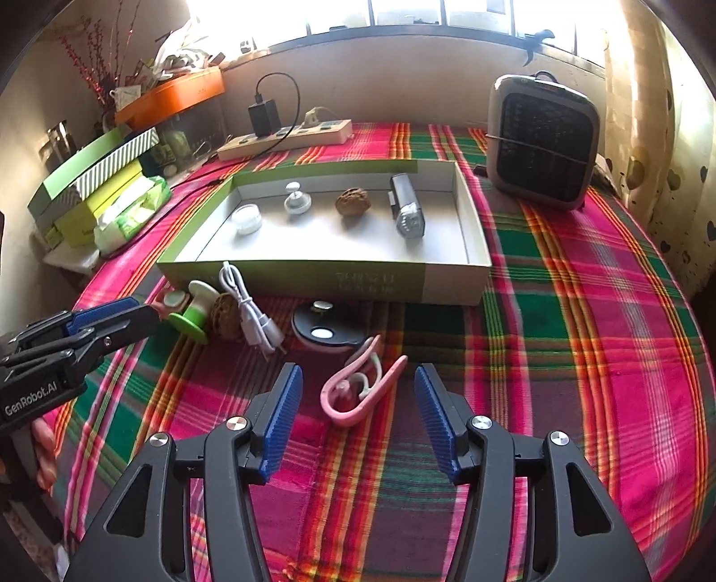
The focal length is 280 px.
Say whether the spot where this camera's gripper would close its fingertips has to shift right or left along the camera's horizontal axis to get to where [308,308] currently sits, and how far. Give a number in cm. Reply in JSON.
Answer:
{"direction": "left", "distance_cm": 2.7}

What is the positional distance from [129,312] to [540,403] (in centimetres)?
22.9

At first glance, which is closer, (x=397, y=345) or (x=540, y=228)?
(x=397, y=345)

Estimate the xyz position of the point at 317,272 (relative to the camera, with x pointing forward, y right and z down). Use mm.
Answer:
(158, -23, -16)

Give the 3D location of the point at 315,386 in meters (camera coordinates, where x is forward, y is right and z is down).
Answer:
(0.143, -0.022, 0.046)

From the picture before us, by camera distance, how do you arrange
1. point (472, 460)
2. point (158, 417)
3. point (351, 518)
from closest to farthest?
point (472, 460), point (351, 518), point (158, 417)

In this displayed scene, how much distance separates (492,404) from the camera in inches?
4.83

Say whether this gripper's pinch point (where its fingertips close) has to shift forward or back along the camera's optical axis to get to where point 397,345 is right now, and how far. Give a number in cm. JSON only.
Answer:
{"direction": "forward", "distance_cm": 2.3}

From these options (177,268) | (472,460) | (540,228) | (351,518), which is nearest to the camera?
(472,460)

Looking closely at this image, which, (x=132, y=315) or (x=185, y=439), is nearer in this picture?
(x=185, y=439)

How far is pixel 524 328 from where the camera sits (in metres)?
0.147

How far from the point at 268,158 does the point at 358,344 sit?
0.391 m

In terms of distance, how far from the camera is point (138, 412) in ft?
0.443

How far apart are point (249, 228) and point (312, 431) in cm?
18.9

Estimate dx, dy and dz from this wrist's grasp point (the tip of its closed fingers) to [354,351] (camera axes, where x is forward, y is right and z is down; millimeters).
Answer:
(6, -2, -11)

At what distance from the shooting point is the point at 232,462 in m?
0.058

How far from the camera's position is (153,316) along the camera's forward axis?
0.128 meters

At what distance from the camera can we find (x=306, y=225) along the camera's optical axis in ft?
0.774

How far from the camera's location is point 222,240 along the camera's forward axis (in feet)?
0.790

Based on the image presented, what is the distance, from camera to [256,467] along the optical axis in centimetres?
6.3

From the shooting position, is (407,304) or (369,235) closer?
(407,304)

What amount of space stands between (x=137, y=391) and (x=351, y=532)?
17.0 centimetres

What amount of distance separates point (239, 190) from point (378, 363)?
258 mm

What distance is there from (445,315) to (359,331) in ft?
0.183

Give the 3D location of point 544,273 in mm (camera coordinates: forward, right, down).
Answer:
(173, 143, -21)

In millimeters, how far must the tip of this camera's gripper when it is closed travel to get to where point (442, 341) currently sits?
54

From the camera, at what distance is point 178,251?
20.1 centimetres
